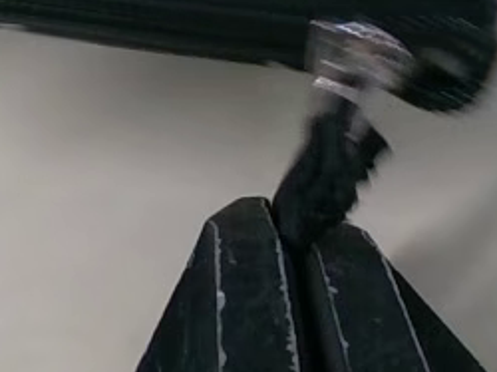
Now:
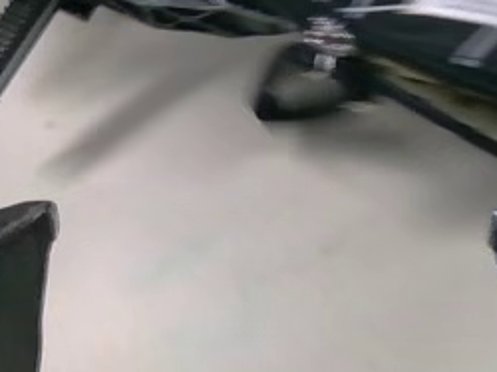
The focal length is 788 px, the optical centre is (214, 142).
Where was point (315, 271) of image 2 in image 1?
out of view
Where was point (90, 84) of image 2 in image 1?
out of view
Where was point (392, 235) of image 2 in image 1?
out of view
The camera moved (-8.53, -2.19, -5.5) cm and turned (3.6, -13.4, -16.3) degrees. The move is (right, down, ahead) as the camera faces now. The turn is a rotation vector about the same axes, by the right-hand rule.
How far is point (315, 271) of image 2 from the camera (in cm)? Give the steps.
Match in image 1: out of view, so can't triangulate
Depth ≈ 21.9 cm
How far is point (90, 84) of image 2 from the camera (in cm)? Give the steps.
Match in image 1: out of view, so can't triangulate
Depth ≈ 27.8 cm
